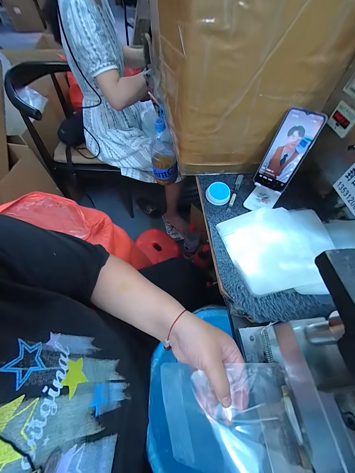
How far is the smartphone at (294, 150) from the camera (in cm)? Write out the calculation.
Edges: (310, 111), (270, 189)
True size across the view ~ 19.5 cm
Apparent size = sqrt((310 - 270)**2 + (189 - 111)**2) = 88 px
Focal length ~ 190 px
Depth = focal length * true size / apparent size = 190 * 19.5 / 88 = 42.1 cm
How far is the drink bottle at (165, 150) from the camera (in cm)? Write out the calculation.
Edges: (158, 116), (167, 184)
True size across the view ~ 25.9 cm
Apparent size = sqrt((167 - 158)**2 + (184 - 116)**2) = 69 px
Depth = focal length * true size / apparent size = 190 * 25.9 / 69 = 71.3 cm
